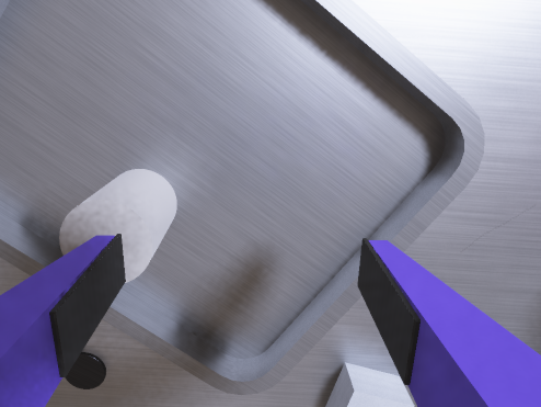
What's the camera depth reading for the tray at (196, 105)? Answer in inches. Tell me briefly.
Close to 5.9 inches.
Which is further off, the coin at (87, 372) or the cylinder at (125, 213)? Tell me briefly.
The coin is further.
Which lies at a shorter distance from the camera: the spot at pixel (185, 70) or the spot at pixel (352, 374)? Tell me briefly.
the spot at pixel (185, 70)
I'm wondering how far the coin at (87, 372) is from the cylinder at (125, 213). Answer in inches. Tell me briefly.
~4.7 inches
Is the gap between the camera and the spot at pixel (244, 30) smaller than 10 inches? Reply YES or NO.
YES
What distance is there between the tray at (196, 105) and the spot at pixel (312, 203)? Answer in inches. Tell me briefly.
Around 2.6 inches.
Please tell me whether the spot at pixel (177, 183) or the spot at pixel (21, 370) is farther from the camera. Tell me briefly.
The spot at pixel (177, 183) is farther.
